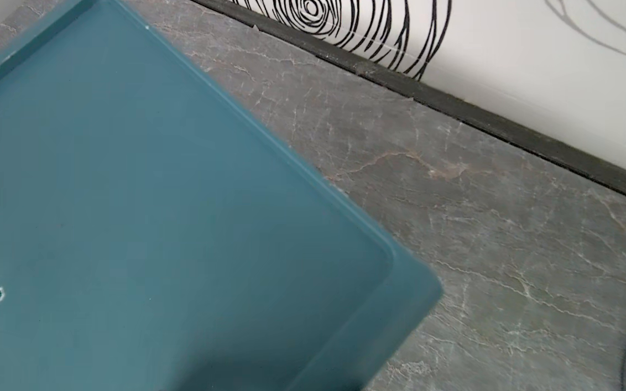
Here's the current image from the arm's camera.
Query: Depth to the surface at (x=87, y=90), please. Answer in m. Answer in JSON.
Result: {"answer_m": 0.138}
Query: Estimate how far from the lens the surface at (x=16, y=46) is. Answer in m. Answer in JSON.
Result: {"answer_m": 0.144}
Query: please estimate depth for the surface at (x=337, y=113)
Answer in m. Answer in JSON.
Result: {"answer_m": 0.396}
